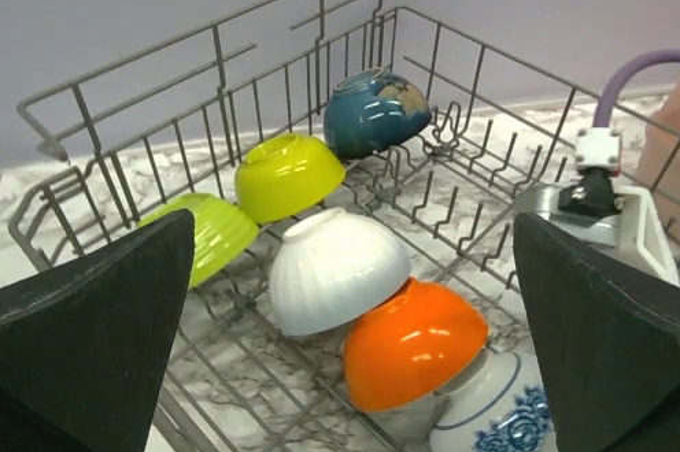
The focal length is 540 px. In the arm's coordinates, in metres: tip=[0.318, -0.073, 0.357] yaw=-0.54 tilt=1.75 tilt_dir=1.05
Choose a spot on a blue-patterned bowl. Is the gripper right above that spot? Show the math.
Blue-patterned bowl: pixel (490, 423)
Going straight down, the gripper lands: below the image
Error right in the image ≈ 0.088 m
Error up in the image ≈ 0.044 m
Image right, in the arm's axes = (cos(yaw), sin(yaw)) = (cos(-0.54), sin(-0.54)) = (0.858, -0.514)
Image up, in the arm's axes = (-sin(yaw), cos(yaw)) = (0.514, 0.858)
Move = error right * image right + error up * image up = 0.088 * (0.858, -0.514) + 0.044 * (0.514, 0.858) = (0.098, -0.007) m
New position = tip + move = (0.318, -0.073) + (0.098, -0.007) = (0.416, -0.080) m
Length of the move = sqrt(0.098^2 + (-0.007)^2) = 0.098 m
Lined up (within 0.02 m)? 0.098 >= 0.02, so no
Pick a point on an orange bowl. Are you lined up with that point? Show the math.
Orange bowl: pixel (416, 343)
Going straight down, the gripper lands: below the image
Error right in the image ≈ 0.045 m
Error up in the image ≈ 0.097 m
Image right, in the arm's axes = (cos(yaw), sin(yaw)) = (cos(-0.54), sin(-0.54)) = (0.858, -0.514)
Image up, in the arm's axes = (-sin(yaw), cos(yaw)) = (0.514, 0.858)
Move = error right * image right + error up * image up = 0.045 * (0.858, -0.514) + 0.097 * (0.514, 0.858) = (0.088, 0.060) m
New position = tip + move = (0.318, -0.073) + (0.088, 0.060) = (0.406, -0.013) m
Length of the move = sqrt(0.088^2 + 0.060^2) = 0.107 m
Lined up (within 0.02 m)? 0.107 >= 0.02, so no
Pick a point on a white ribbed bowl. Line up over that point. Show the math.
White ribbed bowl: pixel (336, 270)
Going straight down, the gripper lands: below the image
Error right in the image ≈ -0.011 m
Error up in the image ≈ 0.144 m
Image right, in the arm's axes = (cos(yaw), sin(yaw)) = (cos(-0.54), sin(-0.54)) = (0.858, -0.514)
Image up, in the arm's axes = (-sin(yaw), cos(yaw)) = (0.514, 0.858)
Move = error right * image right + error up * image up = -0.011 * (0.858, -0.514) + 0.144 * (0.514, 0.858) = (0.065, 0.129) m
New position = tip + move = (0.318, -0.073) + (0.065, 0.129) = (0.383, 0.056) m
Length of the move = sqrt(0.065^2 + 0.129^2) = 0.144 m
Already lined up (within 0.02 m)? 0.144 >= 0.02, so no
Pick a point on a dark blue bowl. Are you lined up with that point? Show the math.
Dark blue bowl: pixel (373, 111)
Going straight down, the gripper lands: below the image
Error right in the image ≈ 0.014 m
Error up in the image ≈ 0.349 m
Image right, in the arm's axes = (cos(yaw), sin(yaw)) = (cos(-0.54), sin(-0.54)) = (0.858, -0.514)
Image up, in the arm's axes = (-sin(yaw), cos(yaw)) = (0.514, 0.858)
Move = error right * image right + error up * image up = 0.014 * (0.858, -0.514) + 0.349 * (0.514, 0.858) = (0.191, 0.292) m
New position = tip + move = (0.318, -0.073) + (0.191, 0.292) = (0.509, 0.219) m
Length of the move = sqrt(0.191^2 + 0.292^2) = 0.349 m
Lined up (within 0.02 m)? 0.349 >= 0.02, so no
